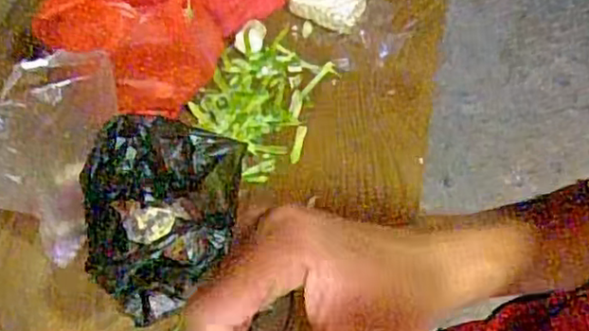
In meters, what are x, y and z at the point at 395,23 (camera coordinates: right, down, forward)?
(0.141, -0.199, 0.926)

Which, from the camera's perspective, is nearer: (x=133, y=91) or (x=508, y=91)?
(x=133, y=91)

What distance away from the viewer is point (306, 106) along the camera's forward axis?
34.02 inches

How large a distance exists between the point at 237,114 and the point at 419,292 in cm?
60.7

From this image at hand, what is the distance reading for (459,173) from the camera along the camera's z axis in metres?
1.66

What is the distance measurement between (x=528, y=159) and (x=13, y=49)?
1.23 meters

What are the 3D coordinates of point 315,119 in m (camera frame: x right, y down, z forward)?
(0.027, -0.059, 0.852)

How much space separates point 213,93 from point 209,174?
0.673 ft

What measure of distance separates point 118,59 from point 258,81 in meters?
0.19

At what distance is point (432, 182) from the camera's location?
1.64 m

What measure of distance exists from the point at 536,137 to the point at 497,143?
0.11m

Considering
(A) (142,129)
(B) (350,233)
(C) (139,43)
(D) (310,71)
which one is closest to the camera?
(B) (350,233)

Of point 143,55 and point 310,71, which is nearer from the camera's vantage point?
point 143,55

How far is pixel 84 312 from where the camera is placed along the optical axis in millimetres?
713

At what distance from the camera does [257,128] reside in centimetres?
84.0

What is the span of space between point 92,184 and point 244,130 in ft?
0.76

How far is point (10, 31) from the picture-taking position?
1.00 m

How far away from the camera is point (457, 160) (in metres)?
1.68

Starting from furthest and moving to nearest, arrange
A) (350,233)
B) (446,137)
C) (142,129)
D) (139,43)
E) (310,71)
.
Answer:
(446,137), (310,71), (139,43), (142,129), (350,233)

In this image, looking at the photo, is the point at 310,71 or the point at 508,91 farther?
the point at 508,91

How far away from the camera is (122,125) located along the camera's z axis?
0.67m

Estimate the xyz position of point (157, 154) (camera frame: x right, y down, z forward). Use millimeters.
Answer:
(-140, -11, 687)

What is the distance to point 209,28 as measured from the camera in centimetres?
89.5
